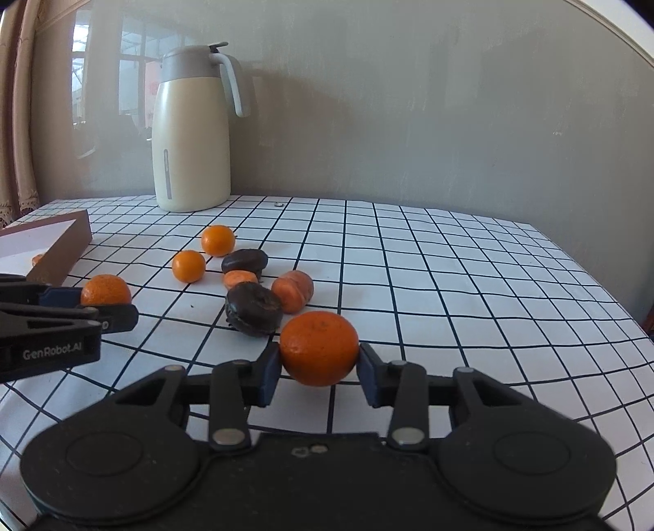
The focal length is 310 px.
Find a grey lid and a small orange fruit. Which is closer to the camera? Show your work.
Grey lid: at (187, 61), depth: about 34.1 cm
Small orange fruit: at (319, 343), depth: about 12.7 cm
Compare the depths: 12.7 < 34.1
Closer: small orange fruit
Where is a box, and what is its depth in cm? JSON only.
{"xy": [62, 238], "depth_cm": 25.8}
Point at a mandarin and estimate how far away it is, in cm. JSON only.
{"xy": [101, 290], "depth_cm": 17.1}
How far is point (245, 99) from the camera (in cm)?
39.2
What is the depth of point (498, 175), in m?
0.488
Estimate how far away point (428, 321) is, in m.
0.242
